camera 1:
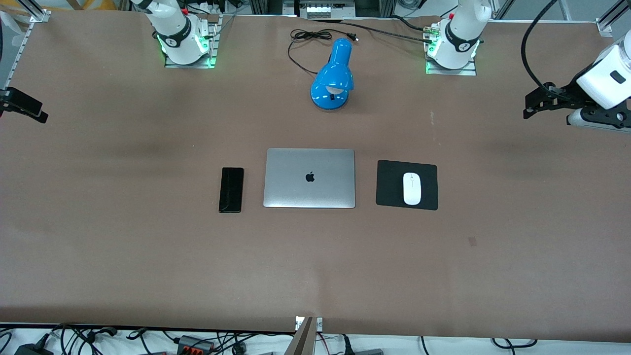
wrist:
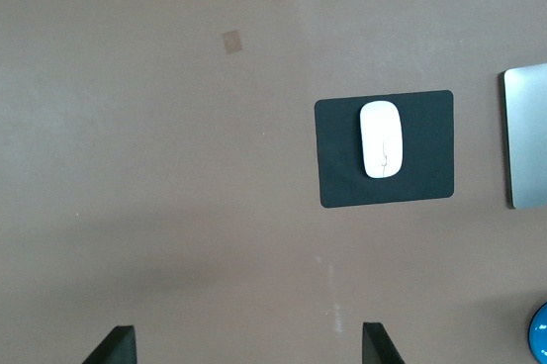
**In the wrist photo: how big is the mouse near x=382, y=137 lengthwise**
11.2 centimeters

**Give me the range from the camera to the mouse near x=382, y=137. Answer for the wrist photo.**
56.3 centimeters

